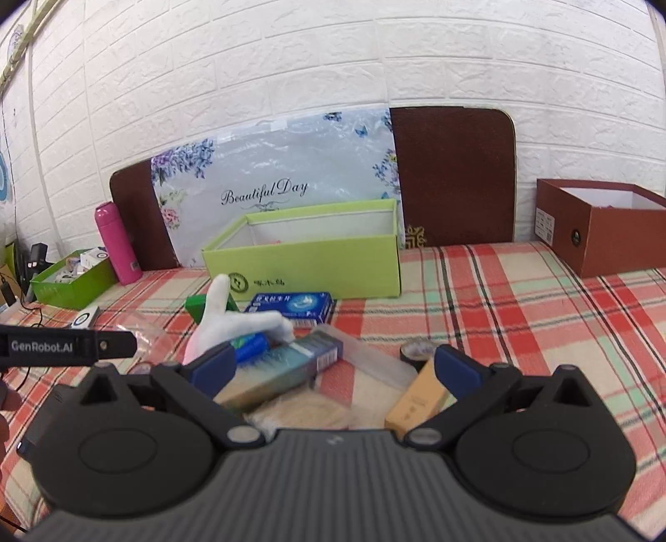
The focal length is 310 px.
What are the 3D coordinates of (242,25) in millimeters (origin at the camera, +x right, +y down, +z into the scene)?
(-166, -442, 415)

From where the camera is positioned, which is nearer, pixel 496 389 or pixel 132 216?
pixel 496 389

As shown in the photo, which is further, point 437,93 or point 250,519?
point 437,93

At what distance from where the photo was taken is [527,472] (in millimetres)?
39

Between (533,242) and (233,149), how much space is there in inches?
22.16

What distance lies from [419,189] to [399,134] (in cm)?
9.7

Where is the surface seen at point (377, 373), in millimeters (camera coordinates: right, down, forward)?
(43, 101, 291)

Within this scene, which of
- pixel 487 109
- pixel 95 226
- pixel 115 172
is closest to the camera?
pixel 487 109

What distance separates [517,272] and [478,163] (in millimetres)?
192

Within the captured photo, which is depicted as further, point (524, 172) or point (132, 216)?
point (132, 216)

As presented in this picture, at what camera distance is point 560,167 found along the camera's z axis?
17.48 inches

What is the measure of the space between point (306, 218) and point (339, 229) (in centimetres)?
6.0

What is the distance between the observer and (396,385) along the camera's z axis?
0.907ft

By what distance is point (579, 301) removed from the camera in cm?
31.4

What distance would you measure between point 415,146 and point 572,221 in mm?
276

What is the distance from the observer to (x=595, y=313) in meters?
0.286

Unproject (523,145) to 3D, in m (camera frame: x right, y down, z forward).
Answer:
(0.336, -0.220, 0.443)

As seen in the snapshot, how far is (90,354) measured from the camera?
12.2 cm

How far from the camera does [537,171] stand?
1.502 feet

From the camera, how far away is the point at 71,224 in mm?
677

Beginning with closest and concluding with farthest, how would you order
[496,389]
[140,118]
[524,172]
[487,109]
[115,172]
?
[496,389], [487,109], [524,172], [140,118], [115,172]

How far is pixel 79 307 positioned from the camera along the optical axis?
50.9 centimetres

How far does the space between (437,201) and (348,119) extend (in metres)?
0.202
